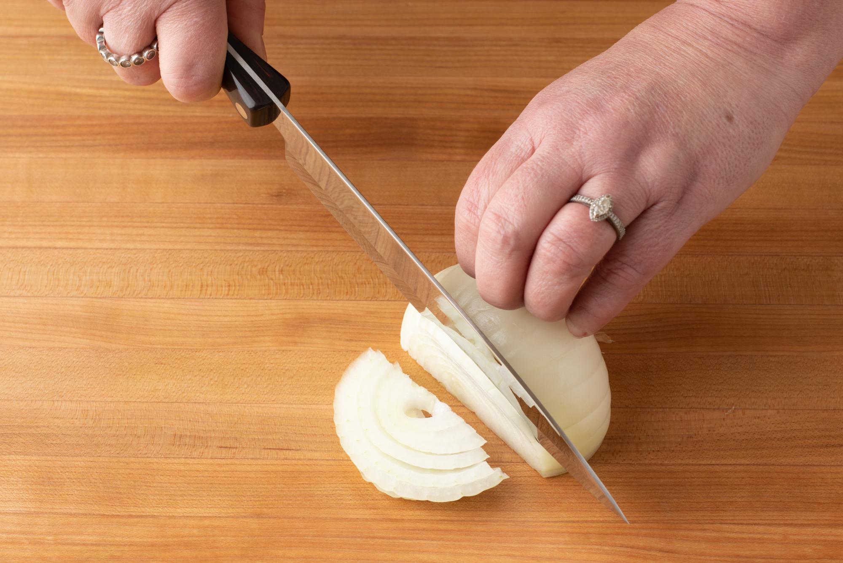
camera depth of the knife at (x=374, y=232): 42 centimetres
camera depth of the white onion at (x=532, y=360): 40 centimetres
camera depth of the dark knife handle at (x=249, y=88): 41 centimetres
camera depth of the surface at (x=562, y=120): 39 centimetres
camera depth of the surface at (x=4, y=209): 47 centimetres
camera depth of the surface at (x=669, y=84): 39 centimetres
